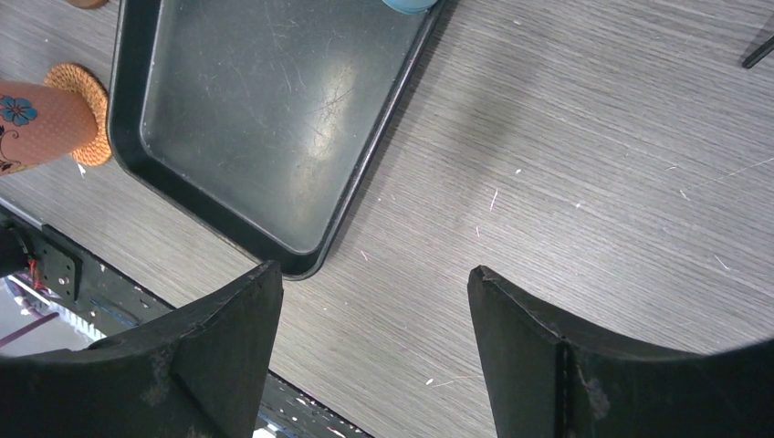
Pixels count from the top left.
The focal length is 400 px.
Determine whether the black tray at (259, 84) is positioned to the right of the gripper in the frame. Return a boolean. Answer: false
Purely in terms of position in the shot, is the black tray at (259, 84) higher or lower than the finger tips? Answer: higher
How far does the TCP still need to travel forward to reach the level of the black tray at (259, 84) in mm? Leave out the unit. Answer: 204
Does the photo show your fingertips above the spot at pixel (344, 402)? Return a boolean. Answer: true
